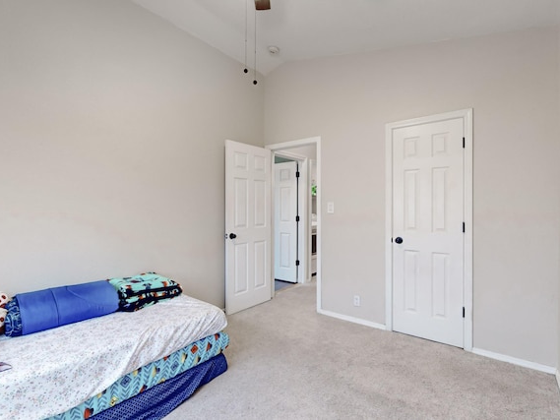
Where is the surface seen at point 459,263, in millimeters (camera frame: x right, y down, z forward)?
(1533, 454, 2504)

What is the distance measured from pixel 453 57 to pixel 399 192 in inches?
48.6

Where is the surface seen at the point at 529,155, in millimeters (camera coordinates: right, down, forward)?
(1888, -409, 2199)

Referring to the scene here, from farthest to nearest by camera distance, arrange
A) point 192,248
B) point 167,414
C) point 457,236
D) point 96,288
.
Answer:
point 192,248 → point 457,236 → point 96,288 → point 167,414

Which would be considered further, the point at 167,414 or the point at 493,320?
the point at 493,320

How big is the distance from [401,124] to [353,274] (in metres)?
1.58

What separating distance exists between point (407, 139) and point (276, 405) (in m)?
2.42

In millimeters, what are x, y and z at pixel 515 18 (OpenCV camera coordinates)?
(1738, -1418, 2153)

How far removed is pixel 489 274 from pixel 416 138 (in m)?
1.31

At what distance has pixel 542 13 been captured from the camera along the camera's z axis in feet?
6.77

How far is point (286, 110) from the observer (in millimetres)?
3651

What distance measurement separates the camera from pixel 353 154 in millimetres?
3101

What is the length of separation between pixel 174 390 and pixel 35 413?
0.69 metres

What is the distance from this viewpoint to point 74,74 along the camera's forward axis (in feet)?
7.39

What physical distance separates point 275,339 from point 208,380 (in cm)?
79

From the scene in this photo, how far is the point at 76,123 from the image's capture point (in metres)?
2.26

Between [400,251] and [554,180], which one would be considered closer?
[554,180]

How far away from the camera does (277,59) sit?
353cm

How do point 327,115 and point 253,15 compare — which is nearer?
point 253,15

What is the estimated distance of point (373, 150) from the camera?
9.72 feet

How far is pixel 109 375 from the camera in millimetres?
1580

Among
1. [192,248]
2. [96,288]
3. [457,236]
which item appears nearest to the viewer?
[96,288]

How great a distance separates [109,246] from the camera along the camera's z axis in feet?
8.04
